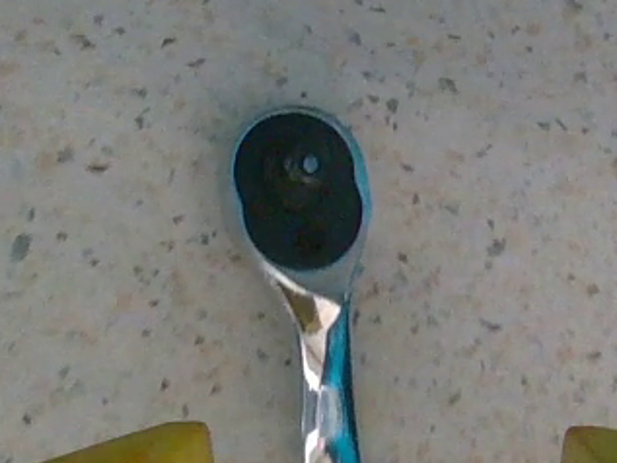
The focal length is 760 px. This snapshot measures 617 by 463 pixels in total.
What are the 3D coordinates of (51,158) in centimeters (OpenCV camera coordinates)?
(-5.0, -1.4, 15.1)

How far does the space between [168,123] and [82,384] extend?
0.054 m

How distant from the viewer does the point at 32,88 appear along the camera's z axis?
0.150 m

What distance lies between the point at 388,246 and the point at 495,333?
30 mm

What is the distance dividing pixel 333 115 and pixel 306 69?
11 millimetres

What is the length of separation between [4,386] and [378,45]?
0.100 metres

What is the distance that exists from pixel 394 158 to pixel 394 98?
1.2 centimetres

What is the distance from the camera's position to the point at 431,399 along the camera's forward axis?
16.0 centimetres

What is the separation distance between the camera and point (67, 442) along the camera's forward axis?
0.157m

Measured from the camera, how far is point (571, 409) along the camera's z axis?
6.37 inches

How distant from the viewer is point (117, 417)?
15.7cm

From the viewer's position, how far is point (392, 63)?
6.01 inches

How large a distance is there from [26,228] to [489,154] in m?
0.094

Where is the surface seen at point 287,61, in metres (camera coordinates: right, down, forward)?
(-0.004, -0.034, 0.152)

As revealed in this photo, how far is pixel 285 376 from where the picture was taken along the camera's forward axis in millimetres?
158

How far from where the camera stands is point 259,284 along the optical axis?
0.511ft

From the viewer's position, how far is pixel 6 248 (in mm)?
152

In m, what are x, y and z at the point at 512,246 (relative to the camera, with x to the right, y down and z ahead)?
(0.043, 0.003, 0.158)
